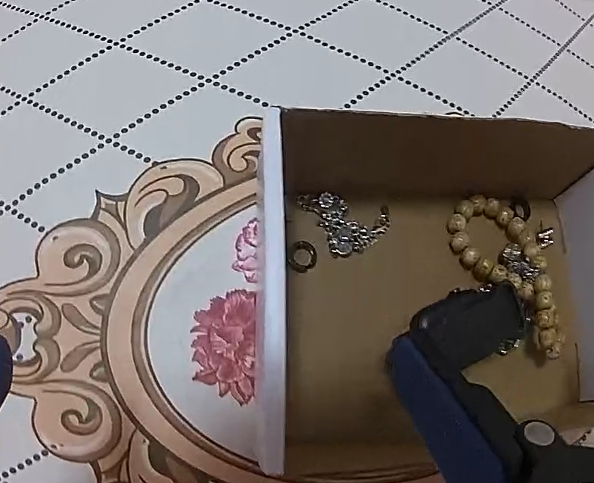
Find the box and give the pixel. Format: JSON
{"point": [272, 291]}
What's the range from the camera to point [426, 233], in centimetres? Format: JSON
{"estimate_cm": 22.3}
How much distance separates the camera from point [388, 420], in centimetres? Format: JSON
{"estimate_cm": 19.4}
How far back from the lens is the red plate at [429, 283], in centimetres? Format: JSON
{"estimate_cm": null}
